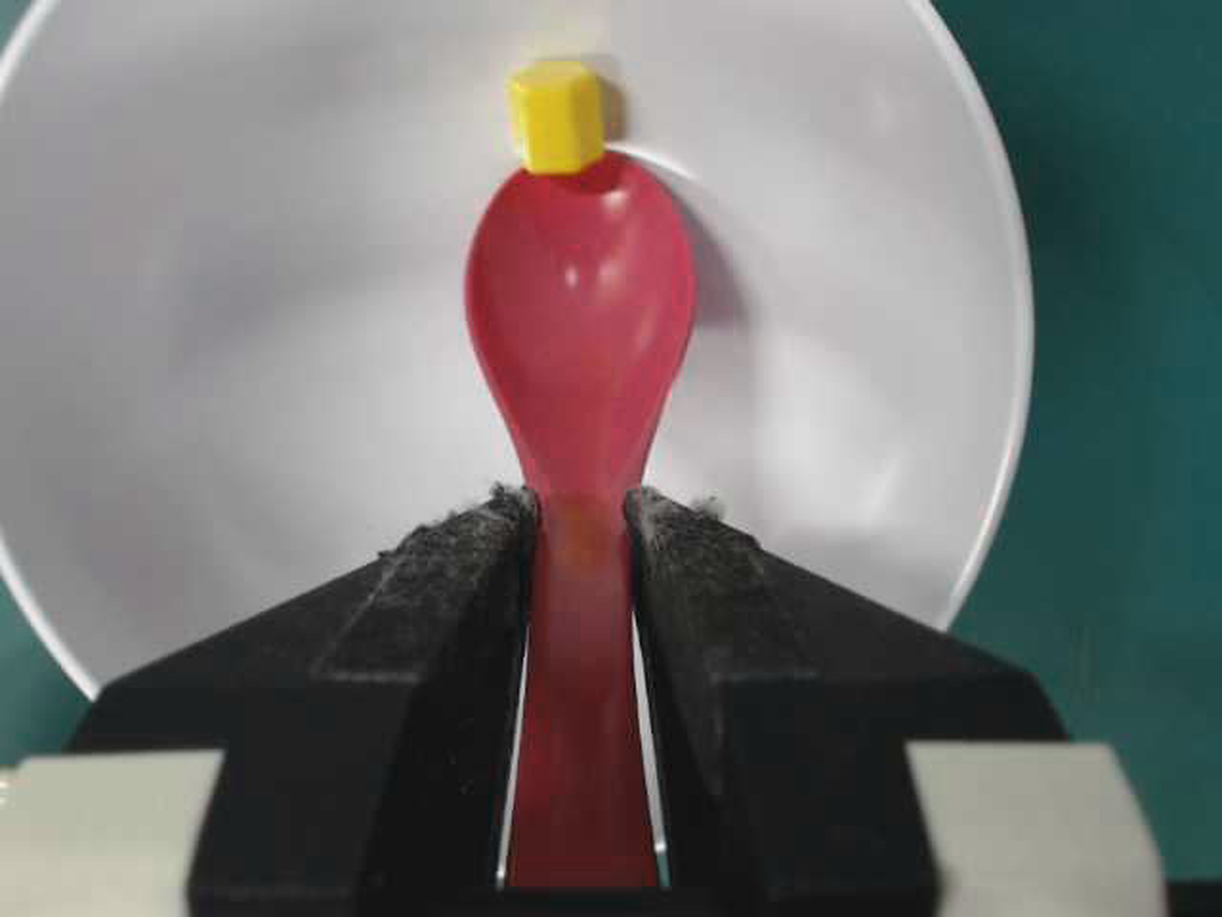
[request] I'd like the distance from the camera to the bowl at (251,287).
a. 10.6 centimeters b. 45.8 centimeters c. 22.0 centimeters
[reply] c
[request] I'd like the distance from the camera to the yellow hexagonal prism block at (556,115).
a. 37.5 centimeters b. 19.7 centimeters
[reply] b
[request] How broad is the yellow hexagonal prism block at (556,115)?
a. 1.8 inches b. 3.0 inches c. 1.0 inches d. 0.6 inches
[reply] d
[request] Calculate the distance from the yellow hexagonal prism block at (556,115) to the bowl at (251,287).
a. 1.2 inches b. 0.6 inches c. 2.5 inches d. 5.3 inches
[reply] c
